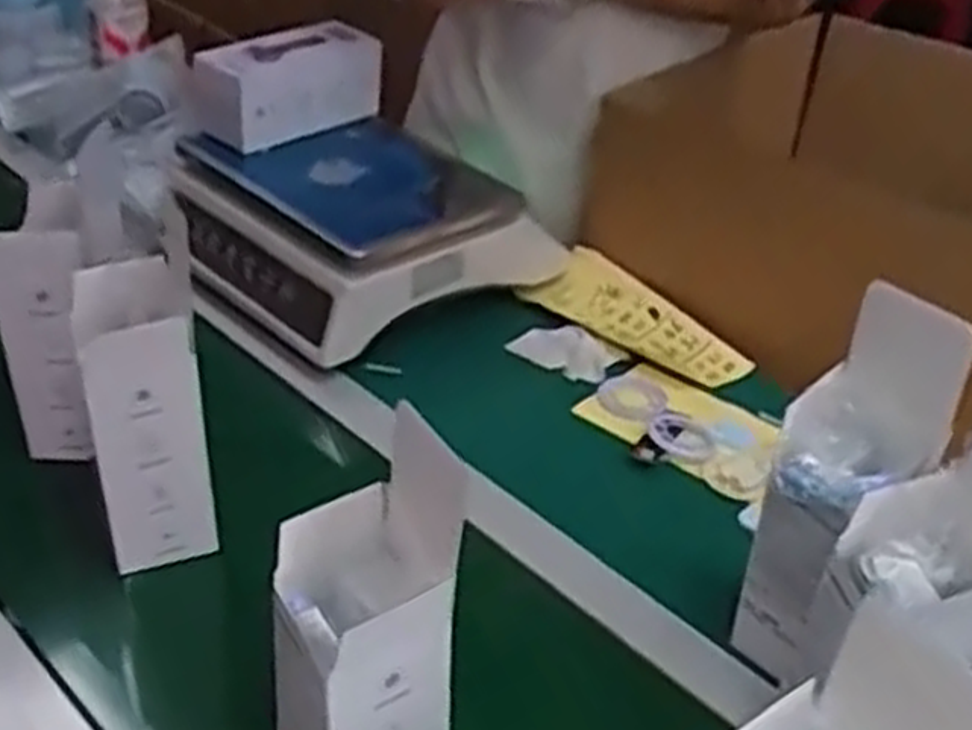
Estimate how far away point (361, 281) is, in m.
1.028
